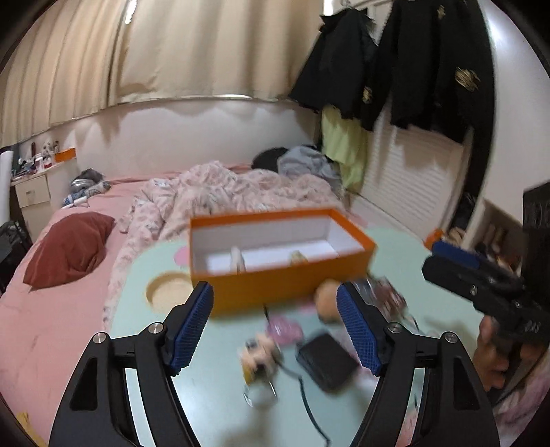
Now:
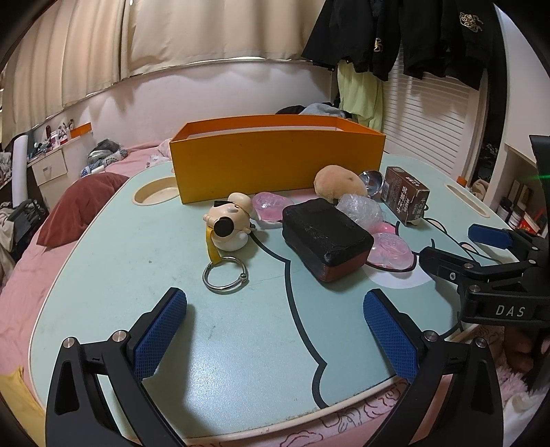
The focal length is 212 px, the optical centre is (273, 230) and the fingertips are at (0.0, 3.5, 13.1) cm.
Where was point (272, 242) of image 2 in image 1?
[287, 363]
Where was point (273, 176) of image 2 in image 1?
[281, 295]
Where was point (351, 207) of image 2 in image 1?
[345, 339]
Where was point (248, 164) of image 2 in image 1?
[262, 290]
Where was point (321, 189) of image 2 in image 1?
[322, 313]
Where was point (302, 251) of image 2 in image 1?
[313, 377]
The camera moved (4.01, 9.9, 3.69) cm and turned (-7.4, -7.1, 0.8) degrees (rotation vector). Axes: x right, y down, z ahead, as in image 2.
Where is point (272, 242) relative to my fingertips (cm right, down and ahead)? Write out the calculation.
Same point in image 1: (287, 363)
Lens distortion: too large to triangulate
Depth ≈ 15.8 cm
Right of the camera = (x - centre x) · depth / focal length = (272 - 273) · 15.8 / 212 = -0.1 cm
Down from the camera = (y - centre y) · depth / focal length = (242 - 230) · 15.8 / 212 = 0.9 cm
From the fingertips = (right, down, depth) - fingertips = (-0.1, 0.9, 15.8) - (0.0, 3.5, 13.1) = (-0.1, -2.6, 2.7) cm
Between the fingers? no
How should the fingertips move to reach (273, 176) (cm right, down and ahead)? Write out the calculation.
Same point in image 1: (281, 295)
Lens distortion: small
With the camera's turn undone = (281, 295) rotated by (7.4, 7.1, -0.8) degrees = (308, 266)
Parallax in y = 266 - 176 = 90 px
Pixels from centre = 266 - 230 = 36 px
Depth = (focal length · move down - pixels from centre · move ahead) / parallax = (212 · 9.9 - 36 · 3.69) / 90 = (2098.8 - 132.84) / 90 = 1965.96 / 90 = 21.8 cm
Right of the camera = (x - centre x) · depth / focal length = (273 - 273) · 21.8 / 212 = 0.0 cm
Down from the camera = (y - centre y) · depth / focal length = (176 - 230) · 21.8 / 212 = -5.6 cm
From the fingertips = (right, down, depth) - fingertips = (0.0, -5.6, 21.8) - (0.0, 3.5, 13.1) = (0.0, -9.1, 8.7) cm
Between the fingers? no
